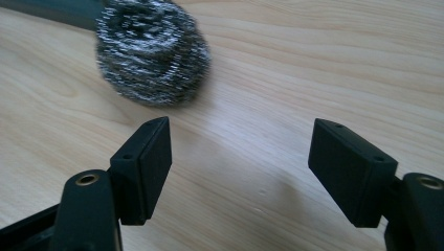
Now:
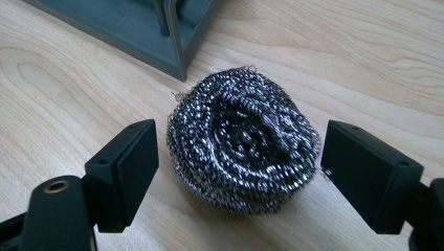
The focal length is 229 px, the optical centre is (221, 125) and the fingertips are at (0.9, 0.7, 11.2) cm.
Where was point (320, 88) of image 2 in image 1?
[231, 25]
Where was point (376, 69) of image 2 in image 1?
[274, 6]
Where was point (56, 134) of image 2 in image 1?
[12, 88]
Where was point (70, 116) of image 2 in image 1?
[25, 74]
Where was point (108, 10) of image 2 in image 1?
out of view
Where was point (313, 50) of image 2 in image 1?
[224, 1]
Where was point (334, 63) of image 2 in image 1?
[240, 7]
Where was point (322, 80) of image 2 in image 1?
[232, 19]
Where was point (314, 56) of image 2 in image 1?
[224, 5]
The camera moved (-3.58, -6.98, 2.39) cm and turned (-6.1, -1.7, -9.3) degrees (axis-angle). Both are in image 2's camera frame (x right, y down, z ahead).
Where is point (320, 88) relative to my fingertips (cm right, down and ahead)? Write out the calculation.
Match in image 1: (231, 25)
Lens distortion: small
Without the rotation = (231, 25) rotated by (6.1, 1.7, 9.3) degrees = (258, -2)
Shift in y = -2 - 88 = -90 px
Pixels from centre = -2 - 125 = -127 px
Depth = (focal length * move down - pixels from centre * move ahead) / shift = (229 * (-6.98) - (-127) * 2.39) / (-90) = (-1598.42 - (-303.53)) / (-90) = -1294.89 / (-90) = 14.4 cm
Right of the camera = (x - centre x) * depth / focal length = (320 - 221) * 14.4 / 229 = 6.2 cm
Down from the camera = (y - centre y) * depth / focal length = (88 - 125) * 14.4 / 229 = -2.3 cm
From the fingertips = (right, down, depth) - fingertips = (6.2, -2.3, 14.4) - (0.9, 0.7, 11.2) = (5.3, -3.0, 3.2) cm
Is that point where the fingertips would close? no
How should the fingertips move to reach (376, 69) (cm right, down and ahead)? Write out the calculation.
Match in image 1: (274, 6)
Lens distortion: small
Without the rotation = (274, 6) rotated by (6.1, 1.7, 9.3) degrees = (307, -16)
Shift in y = -16 - 69 = -85 px
Pixels from centre = -16 - 125 = -141 px
Depth = (focal length * move down - pixels from centre * move ahead) / shift = (229 * (-6.98) - (-141) * 2.39) / (-85) = (-1598.42 - (-336.99)) / (-85) = -1261.43 / (-85) = 14.8 cm
Right of the camera = (x - centre x) * depth / focal length = (376 - 221) * 14.8 / 229 = 10.0 cm
Down from the camera = (y - centre y) * depth / focal length = (69 - 125) * 14.8 / 229 = -3.6 cm
From the fingertips = (right, down, depth) - fingertips = (10.0, -3.6, 14.8) - (0.9, 0.7, 11.2) = (9.1, -4.3, 3.6) cm
Is that point where the fingertips would close? no
